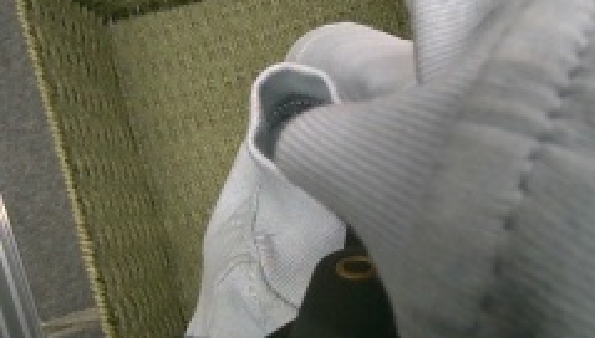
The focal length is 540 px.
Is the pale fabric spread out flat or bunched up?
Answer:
The pale fabric is bunched up, with folds and curves in it.
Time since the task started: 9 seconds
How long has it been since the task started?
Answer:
It has been 9 seconds since the task started.
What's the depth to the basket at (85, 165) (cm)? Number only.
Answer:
39
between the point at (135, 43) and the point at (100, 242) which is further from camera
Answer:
point at (135, 43)
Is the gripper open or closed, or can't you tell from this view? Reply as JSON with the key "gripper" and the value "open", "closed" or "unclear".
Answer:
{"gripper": "unclear"}
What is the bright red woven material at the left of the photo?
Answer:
The woven material is green rather than bright red, and it looks like the side of a basket.
